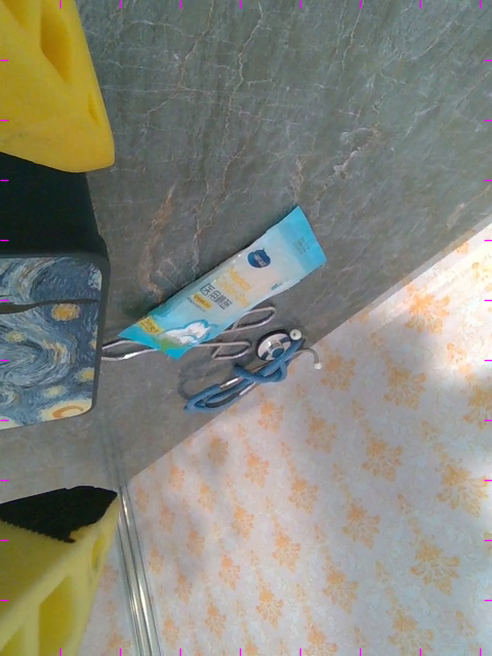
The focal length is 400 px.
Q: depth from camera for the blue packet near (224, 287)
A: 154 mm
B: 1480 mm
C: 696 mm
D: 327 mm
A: D
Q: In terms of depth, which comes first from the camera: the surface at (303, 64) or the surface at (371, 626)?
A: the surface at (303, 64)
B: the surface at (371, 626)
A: A
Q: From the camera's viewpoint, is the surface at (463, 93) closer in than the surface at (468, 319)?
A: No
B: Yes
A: B
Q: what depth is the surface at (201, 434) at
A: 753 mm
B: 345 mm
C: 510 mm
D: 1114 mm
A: A
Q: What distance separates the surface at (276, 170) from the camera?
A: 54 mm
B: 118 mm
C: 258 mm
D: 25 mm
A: C
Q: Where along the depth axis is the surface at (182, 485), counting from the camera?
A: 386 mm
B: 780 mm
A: B
